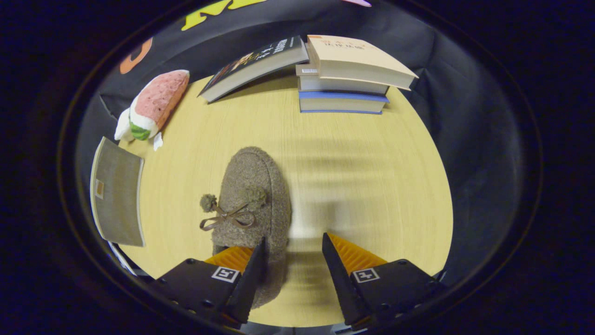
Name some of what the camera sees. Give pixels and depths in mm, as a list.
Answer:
- pale wooden counter (362, 186): 184 mm

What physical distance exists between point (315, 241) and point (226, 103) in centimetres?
34.6

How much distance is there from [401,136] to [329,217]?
0.657 ft

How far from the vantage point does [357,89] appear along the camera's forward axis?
0.648 feet

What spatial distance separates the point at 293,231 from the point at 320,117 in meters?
0.20

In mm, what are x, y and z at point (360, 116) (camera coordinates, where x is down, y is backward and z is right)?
(-110, -236, 104)

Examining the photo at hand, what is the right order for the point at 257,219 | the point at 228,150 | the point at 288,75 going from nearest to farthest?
the point at 257,219 → the point at 228,150 → the point at 288,75

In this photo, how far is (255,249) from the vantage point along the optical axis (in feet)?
0.34

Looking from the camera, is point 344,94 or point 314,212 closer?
point 314,212

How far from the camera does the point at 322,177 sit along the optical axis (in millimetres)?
193

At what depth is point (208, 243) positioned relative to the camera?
0.538 ft

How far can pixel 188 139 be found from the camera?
0.786 feet

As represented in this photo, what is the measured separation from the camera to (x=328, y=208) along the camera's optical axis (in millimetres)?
176

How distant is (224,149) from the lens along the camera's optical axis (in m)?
0.22

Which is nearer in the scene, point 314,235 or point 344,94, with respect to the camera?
point 314,235

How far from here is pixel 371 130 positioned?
22.0 centimetres

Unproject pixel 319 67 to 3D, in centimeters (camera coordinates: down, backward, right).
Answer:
(-16.2, -15.8, 2.4)

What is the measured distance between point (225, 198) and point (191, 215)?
0.12 meters
